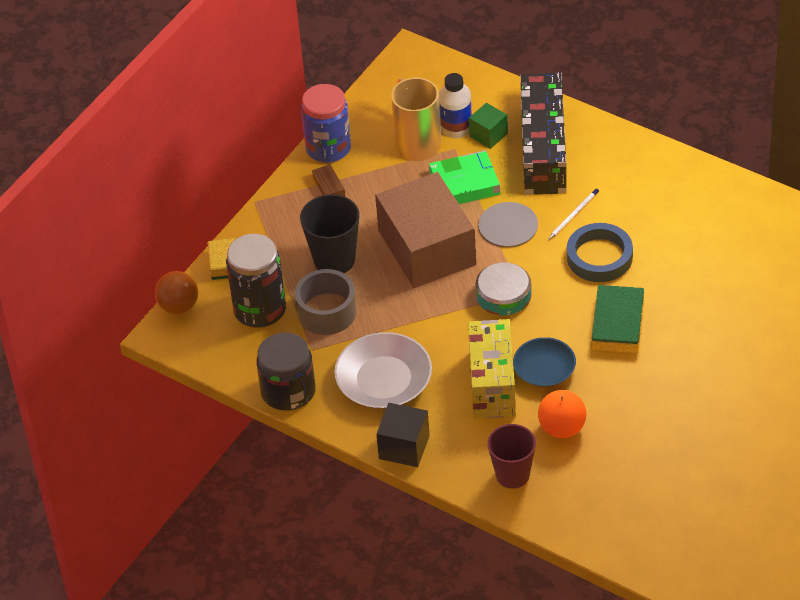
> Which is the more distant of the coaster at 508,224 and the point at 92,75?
the point at 92,75
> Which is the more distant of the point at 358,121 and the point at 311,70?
the point at 311,70
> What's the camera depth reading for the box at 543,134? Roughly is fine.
about 4.4 m
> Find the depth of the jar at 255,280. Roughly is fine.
about 4.2 m
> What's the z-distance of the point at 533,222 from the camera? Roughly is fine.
about 4.4 m
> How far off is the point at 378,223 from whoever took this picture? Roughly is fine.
about 4.4 m
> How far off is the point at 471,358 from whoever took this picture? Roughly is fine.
about 4.1 m
